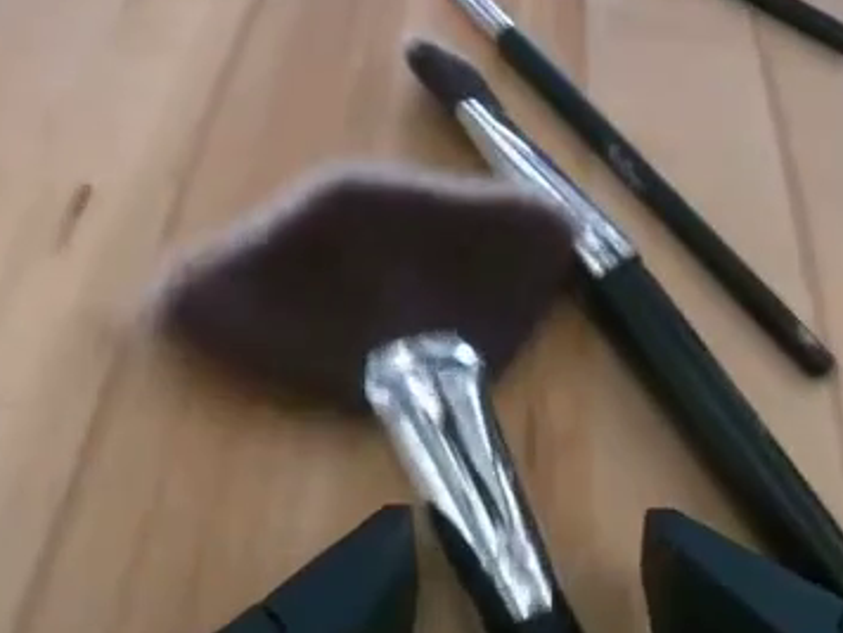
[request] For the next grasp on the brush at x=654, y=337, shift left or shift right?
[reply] right
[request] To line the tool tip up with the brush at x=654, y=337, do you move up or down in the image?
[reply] up
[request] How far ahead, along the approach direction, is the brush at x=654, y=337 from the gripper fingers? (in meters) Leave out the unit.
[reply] 0.019
